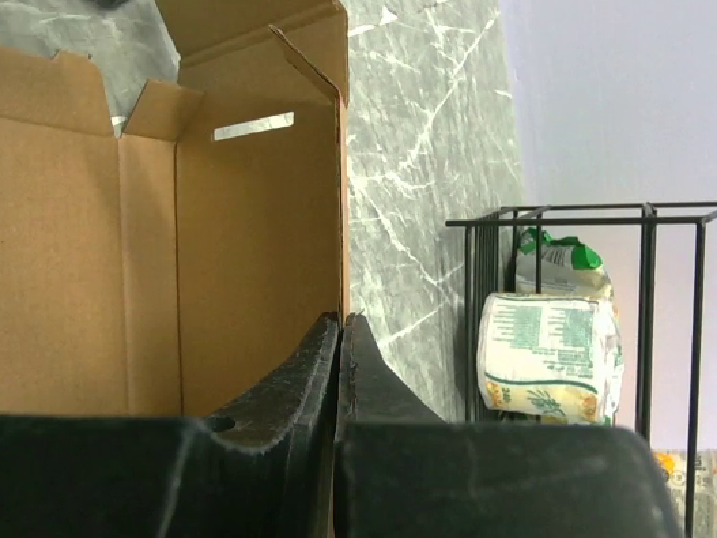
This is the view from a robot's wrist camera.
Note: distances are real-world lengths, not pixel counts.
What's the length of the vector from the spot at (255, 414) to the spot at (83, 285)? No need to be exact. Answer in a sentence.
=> The distance from the spot at (255, 414) to the spot at (83, 285) is 0.11m.
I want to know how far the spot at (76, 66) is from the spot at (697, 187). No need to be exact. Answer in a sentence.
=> The Euclidean distance from the spot at (76, 66) to the spot at (697, 187) measures 0.63m.
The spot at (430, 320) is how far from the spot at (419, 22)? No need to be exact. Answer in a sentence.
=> The actual distance between the spot at (419, 22) and the spot at (430, 320) is close to 0.22m.
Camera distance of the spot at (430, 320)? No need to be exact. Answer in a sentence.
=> The picture puts the spot at (430, 320) at a depth of 0.41m.
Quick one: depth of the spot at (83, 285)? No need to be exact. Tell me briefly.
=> The camera is separated from the spot at (83, 285) by 0.17m.
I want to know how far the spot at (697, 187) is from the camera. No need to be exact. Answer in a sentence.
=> The distance from the camera to the spot at (697, 187) is 0.58m.
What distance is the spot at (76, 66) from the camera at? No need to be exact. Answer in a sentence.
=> The camera sees the spot at (76, 66) at a depth of 0.16m.
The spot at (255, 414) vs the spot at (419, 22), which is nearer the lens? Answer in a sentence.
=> Out of the spot at (255, 414) and the spot at (419, 22), closest to the camera is the spot at (255, 414).
